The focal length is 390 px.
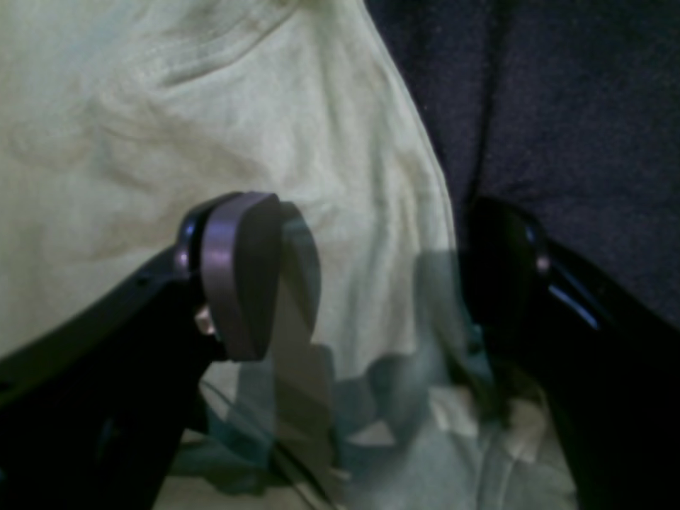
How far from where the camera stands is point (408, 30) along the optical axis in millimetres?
122

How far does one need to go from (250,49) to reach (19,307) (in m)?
0.118

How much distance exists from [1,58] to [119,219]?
90 mm

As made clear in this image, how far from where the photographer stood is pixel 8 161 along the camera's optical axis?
0.137 m

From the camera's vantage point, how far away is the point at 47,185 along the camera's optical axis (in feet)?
0.443

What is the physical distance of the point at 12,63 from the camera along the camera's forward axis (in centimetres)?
15.7

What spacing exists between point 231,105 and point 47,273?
0.083 meters

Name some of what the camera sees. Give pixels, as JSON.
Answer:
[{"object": "T-shirt", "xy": [130, 142]}]

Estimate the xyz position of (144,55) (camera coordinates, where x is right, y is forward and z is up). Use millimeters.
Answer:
(-68, 142, 70)

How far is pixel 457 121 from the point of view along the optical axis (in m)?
0.117

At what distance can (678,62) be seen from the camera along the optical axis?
103 millimetres

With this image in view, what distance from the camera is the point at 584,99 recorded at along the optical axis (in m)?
0.109

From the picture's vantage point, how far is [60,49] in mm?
153

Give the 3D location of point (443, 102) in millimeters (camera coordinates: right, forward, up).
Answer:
(32, 119, 47)
